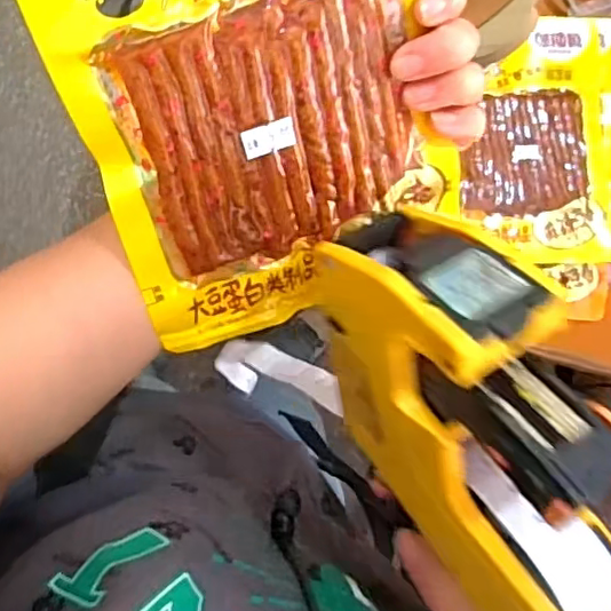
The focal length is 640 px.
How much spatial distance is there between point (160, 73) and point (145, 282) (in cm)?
9.6

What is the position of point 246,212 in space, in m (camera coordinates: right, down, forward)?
(-0.026, -0.041, 0.272)

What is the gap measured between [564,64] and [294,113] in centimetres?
43.3

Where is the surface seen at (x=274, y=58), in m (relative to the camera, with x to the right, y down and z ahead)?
(-0.012, -0.097, 0.239)

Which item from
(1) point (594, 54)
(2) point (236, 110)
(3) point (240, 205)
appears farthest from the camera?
(1) point (594, 54)

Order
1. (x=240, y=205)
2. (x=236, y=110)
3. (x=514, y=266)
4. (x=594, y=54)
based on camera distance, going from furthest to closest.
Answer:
(x=594, y=54), (x=240, y=205), (x=236, y=110), (x=514, y=266)

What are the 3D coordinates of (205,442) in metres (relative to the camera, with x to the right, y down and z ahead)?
(-0.066, 0.082, 0.425)

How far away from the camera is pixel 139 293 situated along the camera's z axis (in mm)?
283

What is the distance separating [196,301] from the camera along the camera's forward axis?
29.3 centimetres

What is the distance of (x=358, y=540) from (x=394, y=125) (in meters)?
0.235

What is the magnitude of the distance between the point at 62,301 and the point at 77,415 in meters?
0.061

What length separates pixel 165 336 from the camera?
30.4 centimetres

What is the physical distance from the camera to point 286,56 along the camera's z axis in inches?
9.47

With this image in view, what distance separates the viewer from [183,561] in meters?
0.246

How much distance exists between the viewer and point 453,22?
0.840 ft

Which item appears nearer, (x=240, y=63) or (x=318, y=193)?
(x=240, y=63)

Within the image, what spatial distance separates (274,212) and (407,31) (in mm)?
94

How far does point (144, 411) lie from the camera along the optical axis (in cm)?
43.5

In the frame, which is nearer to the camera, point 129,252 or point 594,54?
point 129,252

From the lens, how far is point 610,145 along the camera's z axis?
60.8 cm

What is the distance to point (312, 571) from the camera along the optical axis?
0.321m

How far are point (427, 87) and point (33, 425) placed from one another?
9.04 inches
